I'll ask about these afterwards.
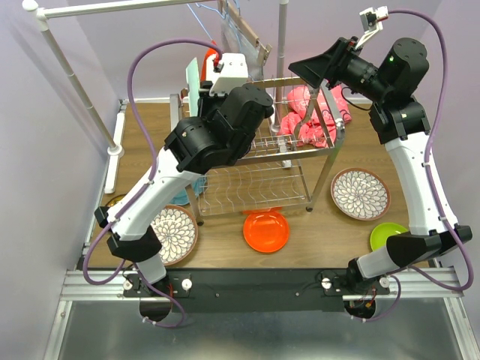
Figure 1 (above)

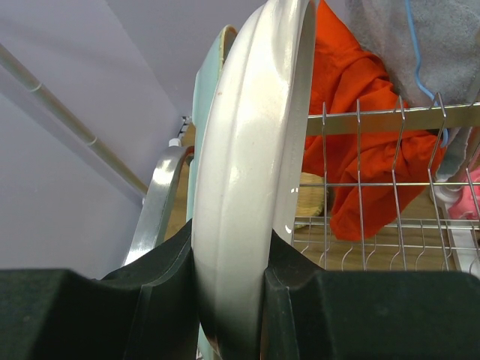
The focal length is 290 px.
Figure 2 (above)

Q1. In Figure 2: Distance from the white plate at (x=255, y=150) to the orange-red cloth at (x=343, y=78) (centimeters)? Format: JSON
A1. {"answer_cm": 33.1}

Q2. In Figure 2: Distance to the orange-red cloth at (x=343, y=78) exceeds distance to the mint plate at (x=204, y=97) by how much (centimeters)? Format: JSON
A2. {"answer_cm": 19.1}

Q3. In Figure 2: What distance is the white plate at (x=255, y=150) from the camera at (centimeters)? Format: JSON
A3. {"answer_cm": 7.8}

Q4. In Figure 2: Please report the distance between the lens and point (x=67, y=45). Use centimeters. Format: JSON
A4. {"answer_cm": 53.9}

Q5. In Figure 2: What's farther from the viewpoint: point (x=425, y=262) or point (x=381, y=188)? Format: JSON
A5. {"answer": "point (x=425, y=262)"}

